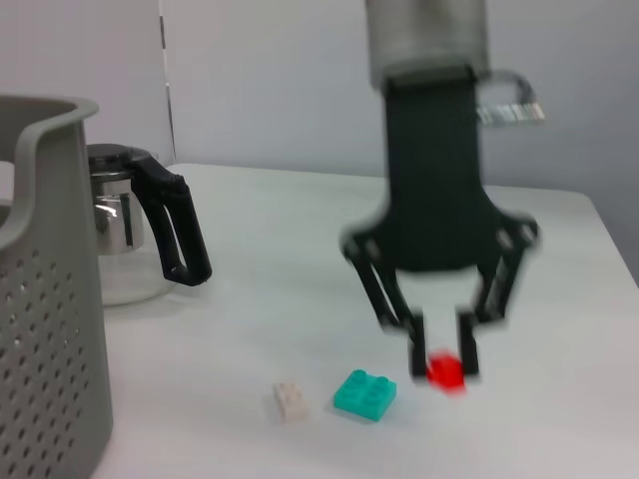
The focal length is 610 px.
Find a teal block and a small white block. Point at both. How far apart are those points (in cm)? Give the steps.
Teal block: at (366, 394), depth: about 38.1 cm
Small white block: at (294, 408), depth: about 37.0 cm
Difference in the image plane: about 4.6 cm
Depth difference = 38.1 - 37.0 = 1.1 cm
Straight-line distance = sqrt(difference in the image plane^2 + depth difference^2) = sqrt(4.6^2 + 1.1^2) = 4.7 cm
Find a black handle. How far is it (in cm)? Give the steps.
Position in the image: (161, 190)
Edges: (148, 156), (196, 284)
Span in the image = sqrt((196 - 148)^2 + (284 - 156)^2) = 137 px
Real span: about 10.7 cm
Depth = focal length * real span / span in the image = 610 * 10.7 / 137 = 47.6 cm
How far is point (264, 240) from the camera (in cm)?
62.5
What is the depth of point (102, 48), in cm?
71.4
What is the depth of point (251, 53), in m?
0.818
